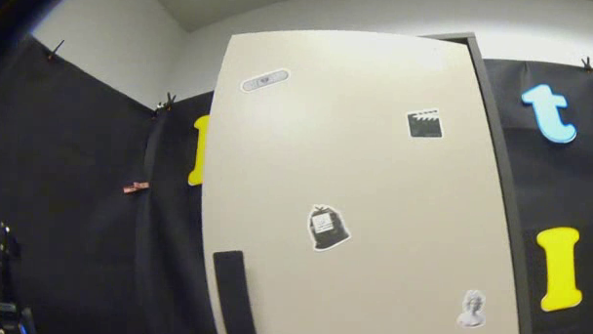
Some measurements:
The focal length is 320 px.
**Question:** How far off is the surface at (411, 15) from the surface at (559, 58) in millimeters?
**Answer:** 684 millimeters

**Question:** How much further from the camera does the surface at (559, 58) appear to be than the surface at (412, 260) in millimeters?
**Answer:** 569 millimeters

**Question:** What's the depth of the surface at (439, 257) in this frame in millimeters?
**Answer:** 310 millimeters

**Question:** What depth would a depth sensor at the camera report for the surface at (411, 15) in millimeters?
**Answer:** 1230 millimeters

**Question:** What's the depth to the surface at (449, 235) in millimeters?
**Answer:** 316 millimeters

